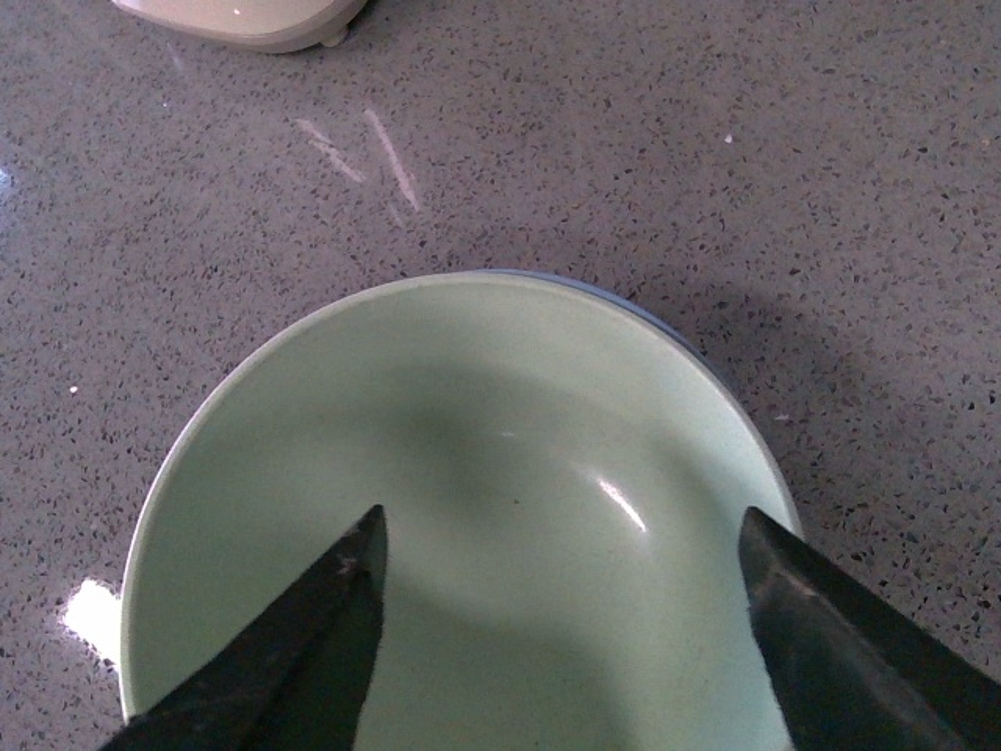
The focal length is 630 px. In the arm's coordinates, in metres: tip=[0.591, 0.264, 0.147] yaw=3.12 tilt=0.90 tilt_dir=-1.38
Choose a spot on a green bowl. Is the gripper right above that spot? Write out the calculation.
Green bowl: pixel (565, 470)
Spot straight below the gripper: (603, 563)
Offset right in the image ~ -0.011 m
Offset up in the image ~ 0.028 m
Image right, in the arm's axes = (cos(yaw), sin(yaw)) = (cos(3.12), sin(3.12)) = (-1.000, 0.022)
Image up, in the arm's axes = (-sin(yaw), cos(yaw)) = (-0.022, -1.000)
Move = offset right * image right + offset up * image up = -0.011 * (-1.000, 0.022) + 0.028 * (-0.022, -1.000) = (0.010, -0.028) m
Target = tip + move = (0.591, 0.264) + (0.010, -0.028) = (0.601, 0.236) m
Length of the move = sqrt(0.010**2 + (-0.028)**2) = 0.030 m
Lined up (within 0.02 m)? 0.030 >= 0.02, so no
